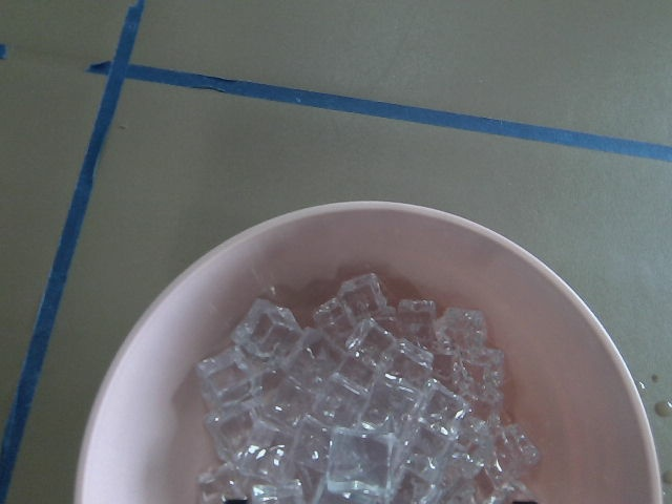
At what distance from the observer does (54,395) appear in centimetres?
26.4

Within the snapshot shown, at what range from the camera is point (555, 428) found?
216 mm

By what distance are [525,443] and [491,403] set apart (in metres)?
0.023

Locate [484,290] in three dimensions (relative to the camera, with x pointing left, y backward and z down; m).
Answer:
(-0.067, -0.221, 0.018)

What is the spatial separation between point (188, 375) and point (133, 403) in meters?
0.037

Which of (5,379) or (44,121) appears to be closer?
(5,379)

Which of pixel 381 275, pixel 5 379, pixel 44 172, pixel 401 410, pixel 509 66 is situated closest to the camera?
pixel 401 410

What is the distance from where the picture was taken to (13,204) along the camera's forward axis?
11.19 inches

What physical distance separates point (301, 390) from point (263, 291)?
0.164 ft

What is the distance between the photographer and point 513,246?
19.1 centimetres

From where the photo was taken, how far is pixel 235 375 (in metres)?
0.230

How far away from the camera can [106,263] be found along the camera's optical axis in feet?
0.917

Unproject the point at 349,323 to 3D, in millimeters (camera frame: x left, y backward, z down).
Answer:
(-6, -241, 37)

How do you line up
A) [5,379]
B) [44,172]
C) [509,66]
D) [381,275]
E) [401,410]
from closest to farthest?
[401,410] < [381,275] < [5,379] < [44,172] < [509,66]

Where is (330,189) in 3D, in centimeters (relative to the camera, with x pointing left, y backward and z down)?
(0.4, -29.4, -3.7)

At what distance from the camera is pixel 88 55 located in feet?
1.001

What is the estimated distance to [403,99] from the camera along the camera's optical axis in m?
0.308

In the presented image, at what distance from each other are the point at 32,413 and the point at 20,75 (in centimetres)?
20.4

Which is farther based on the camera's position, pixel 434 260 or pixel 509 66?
pixel 509 66

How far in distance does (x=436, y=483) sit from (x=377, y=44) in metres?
0.258

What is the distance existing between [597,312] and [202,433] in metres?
0.231

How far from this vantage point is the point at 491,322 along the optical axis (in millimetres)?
233

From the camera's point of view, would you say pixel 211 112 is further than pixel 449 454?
Yes
